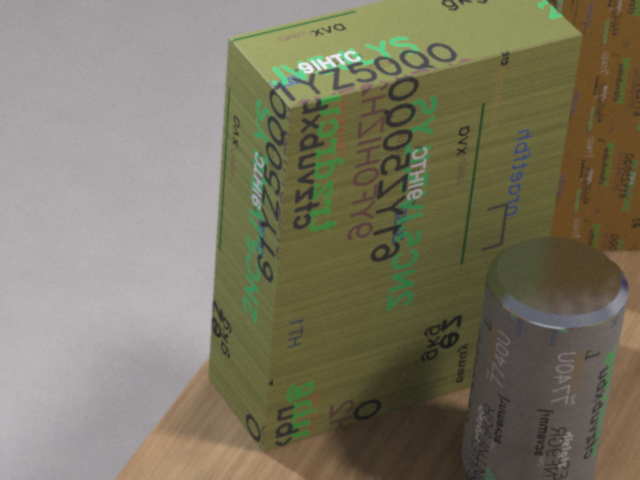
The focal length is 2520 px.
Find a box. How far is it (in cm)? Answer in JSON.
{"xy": [377, 201], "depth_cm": 117.3}
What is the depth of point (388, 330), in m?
1.230
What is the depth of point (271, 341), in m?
1.194
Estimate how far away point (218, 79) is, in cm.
277.0
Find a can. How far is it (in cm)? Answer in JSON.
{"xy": [543, 362], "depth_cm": 115.9}
